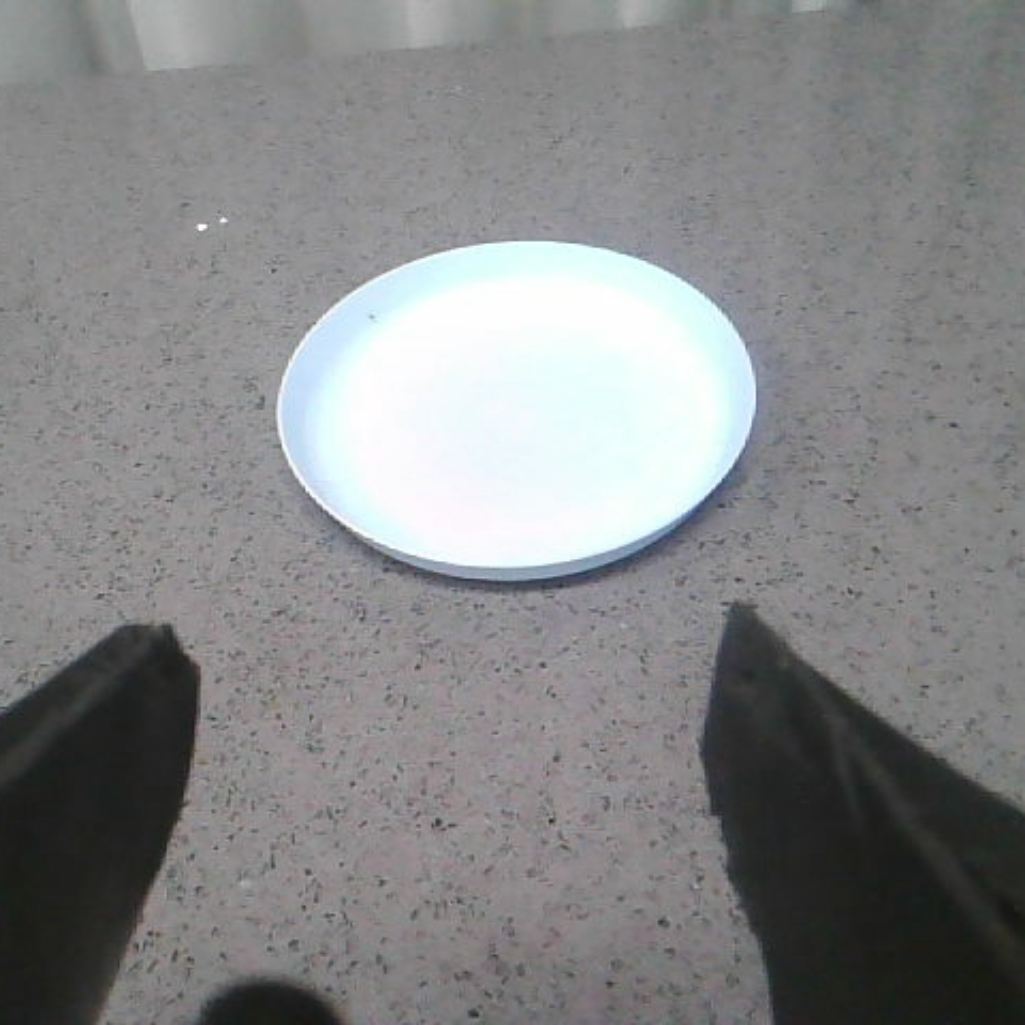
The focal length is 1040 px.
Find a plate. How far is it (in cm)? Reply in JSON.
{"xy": [509, 411], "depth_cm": 42.5}
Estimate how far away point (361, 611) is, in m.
0.36
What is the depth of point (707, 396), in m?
0.41
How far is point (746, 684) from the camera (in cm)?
10.5
